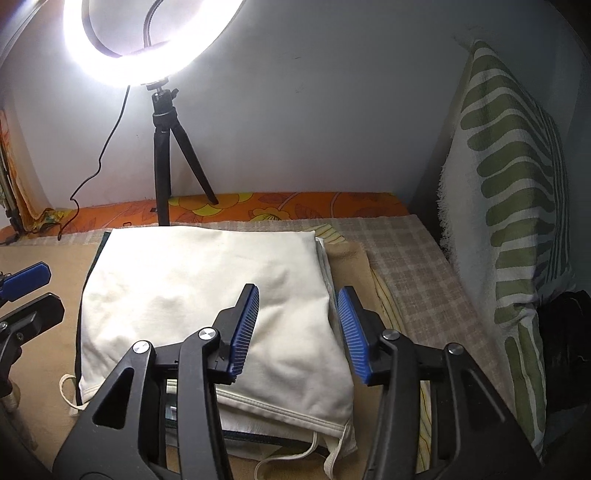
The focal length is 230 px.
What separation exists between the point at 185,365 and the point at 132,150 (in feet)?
1.22

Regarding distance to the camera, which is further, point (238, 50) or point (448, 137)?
point (448, 137)

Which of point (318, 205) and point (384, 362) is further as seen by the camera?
point (318, 205)

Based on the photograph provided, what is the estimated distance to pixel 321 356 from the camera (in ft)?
0.49

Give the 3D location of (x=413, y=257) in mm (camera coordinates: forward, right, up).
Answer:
(341, 193, -41)

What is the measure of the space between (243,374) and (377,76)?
421 millimetres

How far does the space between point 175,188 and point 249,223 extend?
16.2 cm

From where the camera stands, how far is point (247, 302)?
0.10m

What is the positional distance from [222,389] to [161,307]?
85 millimetres

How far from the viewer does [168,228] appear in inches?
8.61

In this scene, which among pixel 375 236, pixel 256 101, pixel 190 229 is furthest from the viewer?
pixel 375 236

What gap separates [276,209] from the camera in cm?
39.4

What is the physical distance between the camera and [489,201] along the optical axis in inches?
11.59

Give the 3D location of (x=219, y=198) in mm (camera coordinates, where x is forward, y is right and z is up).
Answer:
(389, -140, 61)

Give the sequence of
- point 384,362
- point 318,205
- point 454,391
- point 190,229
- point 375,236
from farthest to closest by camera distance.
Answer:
1. point 318,205
2. point 375,236
3. point 190,229
4. point 384,362
5. point 454,391

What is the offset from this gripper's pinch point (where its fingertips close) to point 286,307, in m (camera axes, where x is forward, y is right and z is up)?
(0.049, -0.010, -0.024)

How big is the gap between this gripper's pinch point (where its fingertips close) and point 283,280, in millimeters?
69

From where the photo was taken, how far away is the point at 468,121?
299mm

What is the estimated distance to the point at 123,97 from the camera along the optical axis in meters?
0.21

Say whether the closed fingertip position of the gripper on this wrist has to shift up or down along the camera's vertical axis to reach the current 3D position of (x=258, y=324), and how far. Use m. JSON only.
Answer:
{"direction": "down", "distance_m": 0.035}

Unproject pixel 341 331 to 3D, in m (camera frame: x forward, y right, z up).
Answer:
(0.169, 0.036, -0.079)

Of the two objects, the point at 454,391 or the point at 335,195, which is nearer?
the point at 454,391

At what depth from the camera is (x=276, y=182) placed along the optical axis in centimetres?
39.8

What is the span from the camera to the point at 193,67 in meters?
0.23

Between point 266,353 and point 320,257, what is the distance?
109mm

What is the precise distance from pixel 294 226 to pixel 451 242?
311 mm

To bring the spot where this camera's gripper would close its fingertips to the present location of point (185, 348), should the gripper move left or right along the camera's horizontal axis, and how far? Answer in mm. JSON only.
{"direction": "left", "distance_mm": 41}
